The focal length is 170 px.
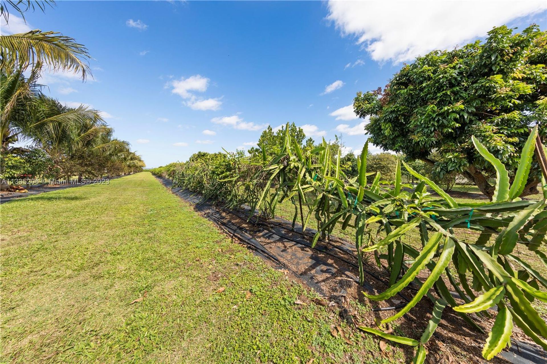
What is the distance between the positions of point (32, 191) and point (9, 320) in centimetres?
1152

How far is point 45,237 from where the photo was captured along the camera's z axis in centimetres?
297

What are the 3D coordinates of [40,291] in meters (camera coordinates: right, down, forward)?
(-2.32, 1.09, 1.74)

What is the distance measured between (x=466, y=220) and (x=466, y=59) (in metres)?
6.02

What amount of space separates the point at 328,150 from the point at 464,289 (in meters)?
1.58

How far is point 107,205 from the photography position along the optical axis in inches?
217

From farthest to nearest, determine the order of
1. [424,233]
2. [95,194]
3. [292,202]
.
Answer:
[95,194] > [292,202] > [424,233]

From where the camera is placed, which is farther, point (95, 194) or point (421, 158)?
point (95, 194)

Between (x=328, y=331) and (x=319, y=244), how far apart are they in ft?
3.97

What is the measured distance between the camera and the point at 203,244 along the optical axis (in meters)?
2.88

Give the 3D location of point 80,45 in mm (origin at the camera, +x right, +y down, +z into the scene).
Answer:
(-4647, -3288, 4188)

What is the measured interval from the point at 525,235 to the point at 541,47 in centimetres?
668

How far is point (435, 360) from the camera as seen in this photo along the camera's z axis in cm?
112

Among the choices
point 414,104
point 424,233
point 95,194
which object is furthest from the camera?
point 95,194

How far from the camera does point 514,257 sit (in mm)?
1061

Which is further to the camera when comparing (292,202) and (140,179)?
(140,179)

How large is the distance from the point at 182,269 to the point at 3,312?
1.35 metres

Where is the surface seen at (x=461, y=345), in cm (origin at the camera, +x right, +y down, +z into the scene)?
(130, 113, 120)

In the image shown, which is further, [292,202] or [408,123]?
[408,123]

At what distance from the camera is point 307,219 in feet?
6.57

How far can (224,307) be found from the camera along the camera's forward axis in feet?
5.27

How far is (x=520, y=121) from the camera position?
12.8ft

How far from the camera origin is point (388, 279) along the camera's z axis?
1873 millimetres
